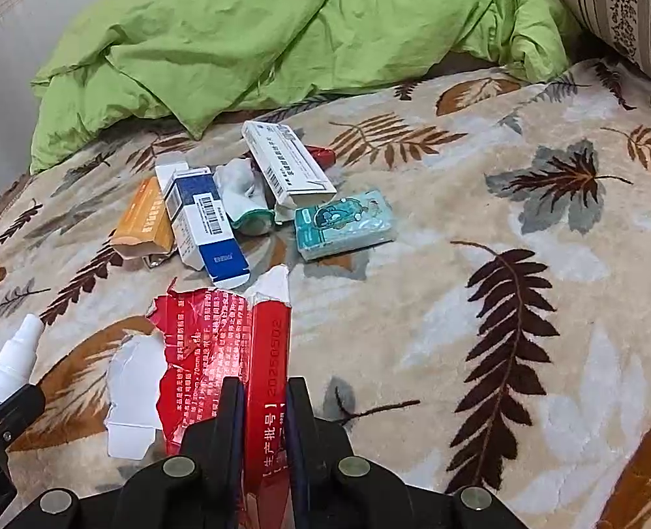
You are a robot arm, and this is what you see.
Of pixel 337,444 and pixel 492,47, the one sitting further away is pixel 492,47.
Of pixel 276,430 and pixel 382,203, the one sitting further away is pixel 382,203.
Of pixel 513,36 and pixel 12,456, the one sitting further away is pixel 513,36.
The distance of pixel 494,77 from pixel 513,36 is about 0.080 m.
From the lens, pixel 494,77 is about 0.545 m away.
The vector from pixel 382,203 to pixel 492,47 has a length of 0.502 m.
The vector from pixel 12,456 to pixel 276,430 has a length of 0.250 m.
